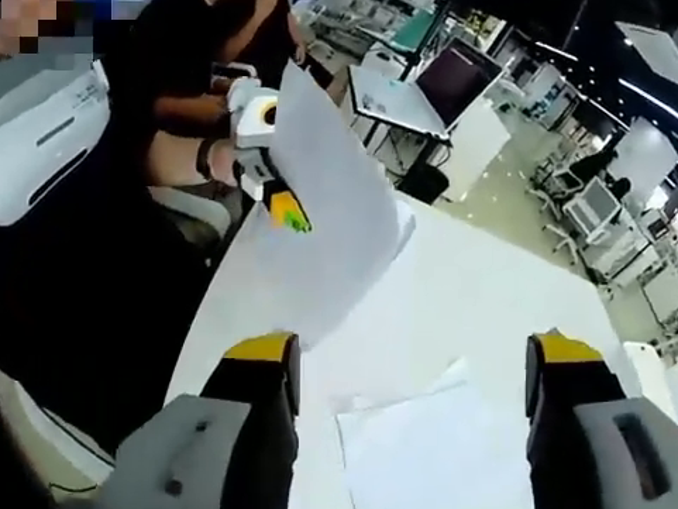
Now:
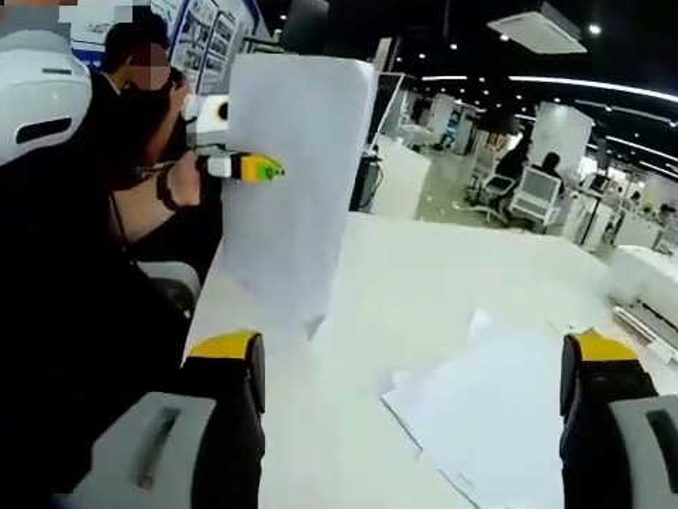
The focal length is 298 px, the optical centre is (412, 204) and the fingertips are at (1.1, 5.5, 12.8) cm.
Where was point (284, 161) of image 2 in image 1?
[309, 214]
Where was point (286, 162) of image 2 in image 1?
[313, 221]
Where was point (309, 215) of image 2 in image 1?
[332, 257]
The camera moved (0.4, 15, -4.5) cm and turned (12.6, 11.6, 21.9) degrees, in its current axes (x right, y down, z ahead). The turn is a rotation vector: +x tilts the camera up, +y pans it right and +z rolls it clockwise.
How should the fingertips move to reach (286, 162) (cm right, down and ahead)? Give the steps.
Match in image 1: (313, 221)
Lens distortion: small
Corrected for the turn = (313, 221) rotated by (-12.6, -11.6, -21.9) degrees = (263, 347)
Shift in y = 347 - 162 = 185 px
Pixels from centre = 347 - 204 = 143 px
Depth = (focal length * move down - pixels from centre * move ahead) / shift = (298 * 15 - 143 * (-4.5)) / 185 = (4470 - (-643.5)) / 185 = 5113.5 / 185 = 27.6 cm
Right of the camera ~ -12.5 cm
Down from the camera ~ -4.1 cm
Offset = (right, down, depth) - fingertips = (-12.5, -4.1, 27.6) - (1.1, 5.5, 12.8) = (-13.6, -9.6, 14.8) cm
Between the fingers? no
